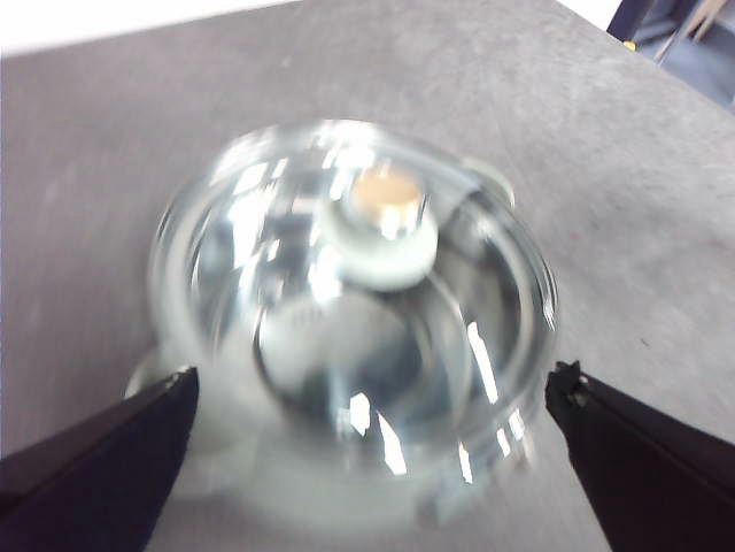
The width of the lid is 24.3 cm.
